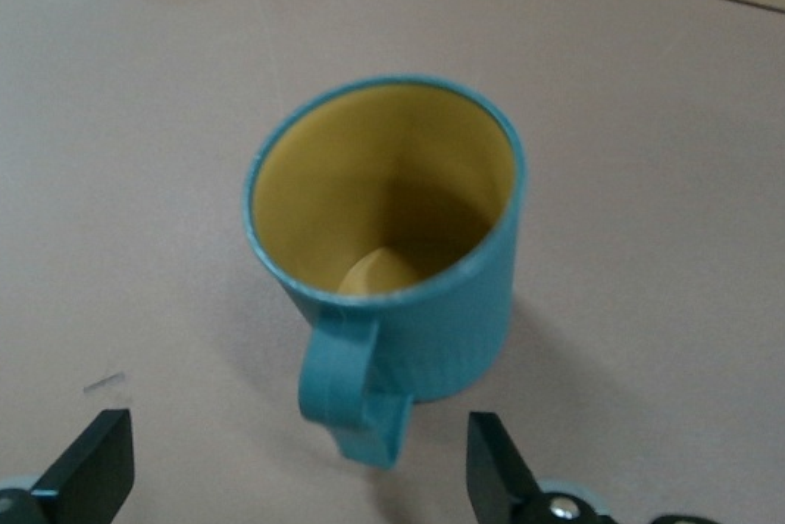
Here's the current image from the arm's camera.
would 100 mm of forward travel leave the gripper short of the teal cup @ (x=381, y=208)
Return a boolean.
False
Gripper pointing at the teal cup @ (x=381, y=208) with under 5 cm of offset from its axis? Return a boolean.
False
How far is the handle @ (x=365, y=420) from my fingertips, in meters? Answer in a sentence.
From the end effector fingertips to the handle @ (x=365, y=420) it is 0.024 m.
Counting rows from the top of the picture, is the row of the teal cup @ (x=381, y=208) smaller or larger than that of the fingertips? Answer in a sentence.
The row number is smaller for the teal cup @ (x=381, y=208).
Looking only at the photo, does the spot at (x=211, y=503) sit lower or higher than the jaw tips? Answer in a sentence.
The spot at (x=211, y=503) is lower in the photo.
